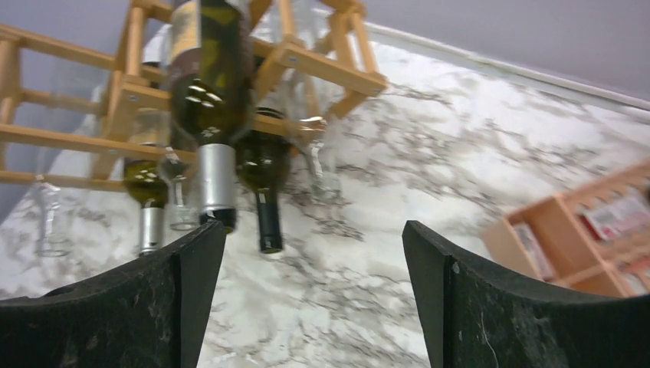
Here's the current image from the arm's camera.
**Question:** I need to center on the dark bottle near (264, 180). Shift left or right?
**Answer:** Left.

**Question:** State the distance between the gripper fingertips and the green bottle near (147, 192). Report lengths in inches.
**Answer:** 14.0 inches.

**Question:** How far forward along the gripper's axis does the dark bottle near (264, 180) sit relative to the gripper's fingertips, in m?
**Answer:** 0.186 metres.

